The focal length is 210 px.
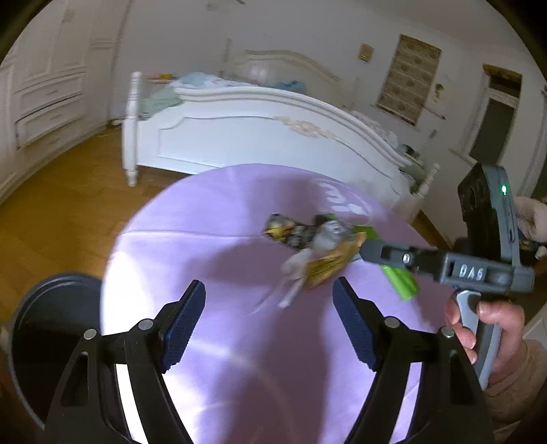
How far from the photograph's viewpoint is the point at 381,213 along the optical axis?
41.8cm

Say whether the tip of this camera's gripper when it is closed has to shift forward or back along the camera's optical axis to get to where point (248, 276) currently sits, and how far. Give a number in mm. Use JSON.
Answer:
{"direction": "forward", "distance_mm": 76}

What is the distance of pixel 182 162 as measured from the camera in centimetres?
107.9

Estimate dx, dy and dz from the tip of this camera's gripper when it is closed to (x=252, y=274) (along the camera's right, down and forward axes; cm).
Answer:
(-1.6, 1.3, 7.9)

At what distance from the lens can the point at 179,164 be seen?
3.562ft

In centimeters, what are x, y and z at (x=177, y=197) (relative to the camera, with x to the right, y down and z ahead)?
(-12.1, -3.9, 26.1)

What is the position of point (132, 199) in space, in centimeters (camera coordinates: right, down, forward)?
(-79.1, -16.4, 103.3)

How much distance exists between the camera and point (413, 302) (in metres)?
0.241

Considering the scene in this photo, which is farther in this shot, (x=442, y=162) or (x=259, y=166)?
(x=442, y=162)

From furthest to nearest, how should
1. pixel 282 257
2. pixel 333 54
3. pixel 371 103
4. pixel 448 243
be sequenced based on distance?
pixel 371 103
pixel 333 54
pixel 448 243
pixel 282 257

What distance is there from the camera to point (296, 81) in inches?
90.85

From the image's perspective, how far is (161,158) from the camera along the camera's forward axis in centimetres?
105.2

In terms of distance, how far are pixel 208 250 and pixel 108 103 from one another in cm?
272.4

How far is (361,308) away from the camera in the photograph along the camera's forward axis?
0.272 feet

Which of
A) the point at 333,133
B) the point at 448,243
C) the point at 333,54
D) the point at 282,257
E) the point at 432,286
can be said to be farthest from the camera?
the point at 333,54

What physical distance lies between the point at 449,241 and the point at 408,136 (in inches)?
59.97

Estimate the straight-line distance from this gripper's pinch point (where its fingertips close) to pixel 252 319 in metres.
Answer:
0.062

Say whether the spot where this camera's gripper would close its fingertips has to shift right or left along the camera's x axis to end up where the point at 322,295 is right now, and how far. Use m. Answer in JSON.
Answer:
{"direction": "right", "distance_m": 0.059}

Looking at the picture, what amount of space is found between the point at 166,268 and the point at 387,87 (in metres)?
3.404

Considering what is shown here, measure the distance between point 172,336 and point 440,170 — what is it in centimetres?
282.3

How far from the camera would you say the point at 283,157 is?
1.078m

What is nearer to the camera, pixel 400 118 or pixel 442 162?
pixel 442 162

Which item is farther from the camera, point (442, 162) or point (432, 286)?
point (442, 162)

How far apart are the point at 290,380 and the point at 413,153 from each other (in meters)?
2.746

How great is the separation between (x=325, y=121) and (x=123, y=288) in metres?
1.063

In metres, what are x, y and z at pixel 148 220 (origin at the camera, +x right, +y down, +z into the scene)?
(-0.138, -0.008, 0.214)

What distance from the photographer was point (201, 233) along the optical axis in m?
0.228
